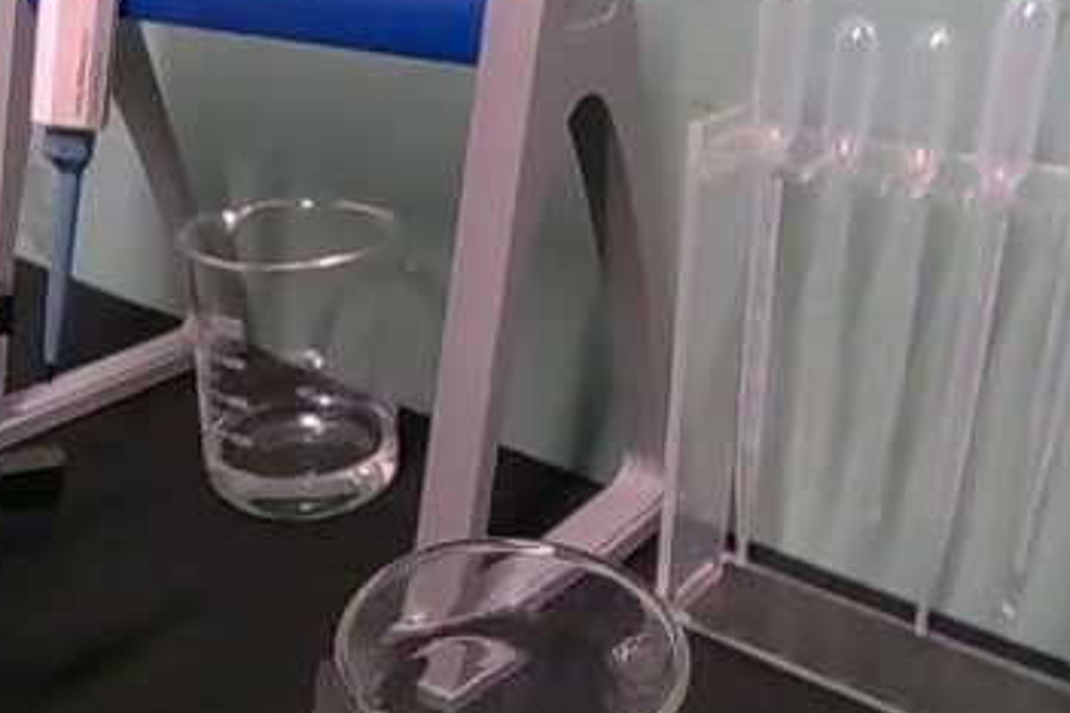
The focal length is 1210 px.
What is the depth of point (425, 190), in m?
0.559
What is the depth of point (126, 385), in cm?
62.1
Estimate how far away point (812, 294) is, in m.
0.432
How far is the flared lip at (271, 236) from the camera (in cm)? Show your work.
True span ≈ 9.1 cm
Edge pixels: (178, 236), (394, 236)
Span in pixels = 394 − 178 = 216 px
Distance = focal length × true span / span in pixels = 1210 × 9.1 / 216 = 51.0 cm
